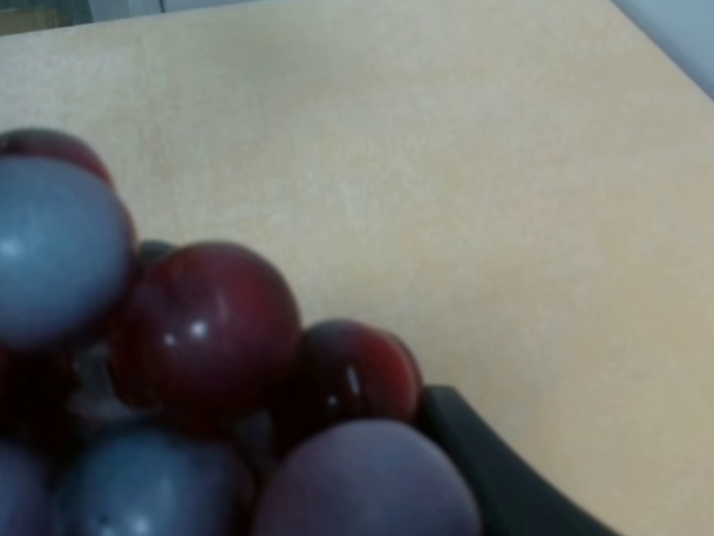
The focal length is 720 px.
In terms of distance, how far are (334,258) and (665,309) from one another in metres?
0.174

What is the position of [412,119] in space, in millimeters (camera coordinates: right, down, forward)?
(35, -94, 457)

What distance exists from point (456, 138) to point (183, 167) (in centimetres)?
16.7

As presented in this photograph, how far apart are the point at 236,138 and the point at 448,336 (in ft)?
0.605

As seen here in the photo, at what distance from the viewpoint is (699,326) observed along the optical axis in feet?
1.202

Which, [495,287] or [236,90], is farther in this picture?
[236,90]

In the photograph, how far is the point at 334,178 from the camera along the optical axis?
424mm

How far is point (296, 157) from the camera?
43.5 cm

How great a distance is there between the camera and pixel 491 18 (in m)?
0.529

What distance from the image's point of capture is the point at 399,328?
0.364 meters

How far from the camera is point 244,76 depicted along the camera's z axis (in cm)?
47.8

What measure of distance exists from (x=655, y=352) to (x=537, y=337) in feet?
0.189

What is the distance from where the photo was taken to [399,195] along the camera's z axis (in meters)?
0.417

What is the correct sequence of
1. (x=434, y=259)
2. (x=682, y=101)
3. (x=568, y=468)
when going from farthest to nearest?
(x=682, y=101) > (x=434, y=259) > (x=568, y=468)

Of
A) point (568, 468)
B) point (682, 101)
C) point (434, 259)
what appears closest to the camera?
point (568, 468)

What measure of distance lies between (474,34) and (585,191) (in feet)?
0.521

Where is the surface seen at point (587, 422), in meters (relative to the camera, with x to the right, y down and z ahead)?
(0.106, 0.071, 0.330)

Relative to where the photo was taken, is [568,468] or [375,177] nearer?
[568,468]

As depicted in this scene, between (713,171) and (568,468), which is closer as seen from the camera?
(568,468)

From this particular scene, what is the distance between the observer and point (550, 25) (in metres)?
0.523

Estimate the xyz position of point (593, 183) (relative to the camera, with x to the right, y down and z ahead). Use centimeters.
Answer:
(14.0, -5.0, 42.8)

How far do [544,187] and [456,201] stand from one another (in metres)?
0.055

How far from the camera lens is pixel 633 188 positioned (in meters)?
0.427
